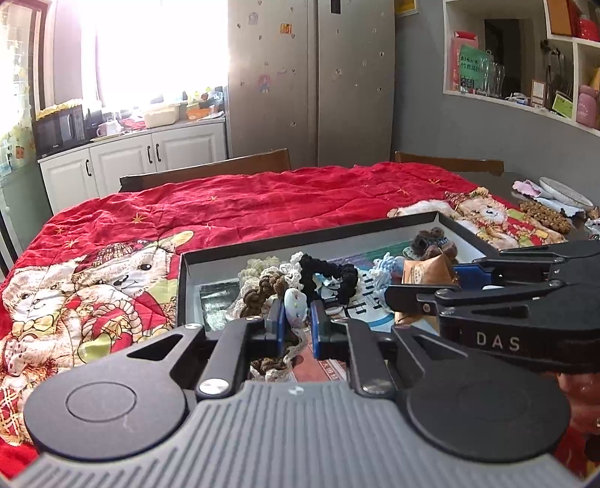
Query: closer one? pixel (158, 124) / pixel (425, 66)
Result: pixel (425, 66)
Query: closer one? pixel (143, 91) / pixel (90, 248)
Result: pixel (90, 248)
Query: closer one? pixel (457, 63) / pixel (141, 102)
Result: pixel (457, 63)
Query: Measure the straight-line distance from pixel (90, 248) to pixel (393, 123).
Result: 1.65 metres
Query: From the viewpoint of this shot, is pixel (393, 123) under 0.7 metres away?
Result: no
